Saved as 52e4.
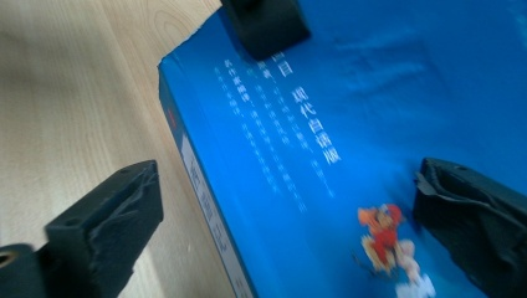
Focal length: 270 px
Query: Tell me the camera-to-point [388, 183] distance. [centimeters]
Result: 9.5
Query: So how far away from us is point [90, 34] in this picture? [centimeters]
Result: 21.6
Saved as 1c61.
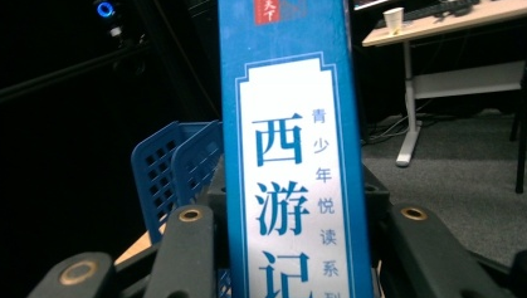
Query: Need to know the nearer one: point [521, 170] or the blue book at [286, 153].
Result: blue book at [286, 153]
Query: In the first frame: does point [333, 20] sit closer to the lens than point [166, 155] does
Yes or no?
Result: Yes.
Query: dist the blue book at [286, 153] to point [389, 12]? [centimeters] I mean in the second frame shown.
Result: 142.5
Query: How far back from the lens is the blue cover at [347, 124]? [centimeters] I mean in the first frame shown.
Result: 9.8
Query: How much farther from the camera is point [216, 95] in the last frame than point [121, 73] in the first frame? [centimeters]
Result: 160.8
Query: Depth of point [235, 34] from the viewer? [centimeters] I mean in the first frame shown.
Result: 10.5
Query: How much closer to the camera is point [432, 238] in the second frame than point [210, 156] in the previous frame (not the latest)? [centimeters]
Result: 4.0
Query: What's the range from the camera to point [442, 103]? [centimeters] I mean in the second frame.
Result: 184.1
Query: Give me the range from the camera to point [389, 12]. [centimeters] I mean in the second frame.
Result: 122.5
